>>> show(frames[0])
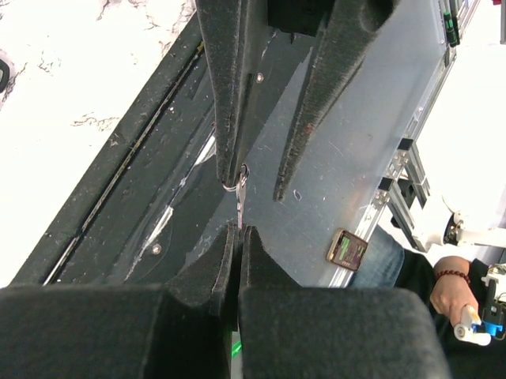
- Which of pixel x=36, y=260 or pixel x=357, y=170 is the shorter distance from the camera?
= pixel x=36, y=260
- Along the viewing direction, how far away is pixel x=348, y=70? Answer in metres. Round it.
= 0.10
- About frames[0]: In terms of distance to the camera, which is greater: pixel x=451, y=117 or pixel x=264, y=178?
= pixel x=451, y=117
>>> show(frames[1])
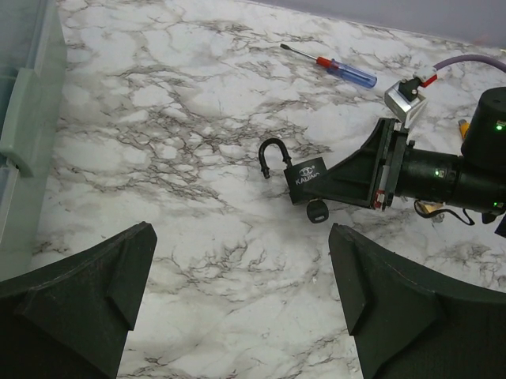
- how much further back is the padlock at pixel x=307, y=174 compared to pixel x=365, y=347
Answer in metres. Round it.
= 0.28
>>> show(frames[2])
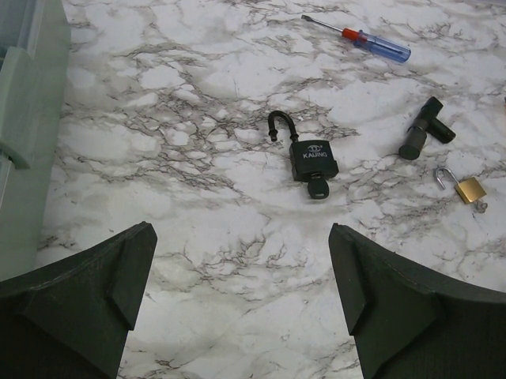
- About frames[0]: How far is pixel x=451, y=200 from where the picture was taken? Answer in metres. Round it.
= 0.92
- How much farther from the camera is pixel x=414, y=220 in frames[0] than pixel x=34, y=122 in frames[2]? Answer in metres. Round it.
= 0.61
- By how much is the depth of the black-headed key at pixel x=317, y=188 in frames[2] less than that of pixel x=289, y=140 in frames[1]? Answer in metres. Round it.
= 0.11
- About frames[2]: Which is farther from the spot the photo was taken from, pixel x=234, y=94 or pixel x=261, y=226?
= pixel x=234, y=94
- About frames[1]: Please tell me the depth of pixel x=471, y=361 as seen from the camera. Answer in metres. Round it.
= 0.06
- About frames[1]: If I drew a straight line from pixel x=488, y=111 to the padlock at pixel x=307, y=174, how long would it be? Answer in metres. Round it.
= 0.19
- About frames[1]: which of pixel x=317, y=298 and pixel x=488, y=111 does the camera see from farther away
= pixel x=317, y=298
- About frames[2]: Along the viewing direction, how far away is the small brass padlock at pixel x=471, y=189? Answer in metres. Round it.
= 0.44
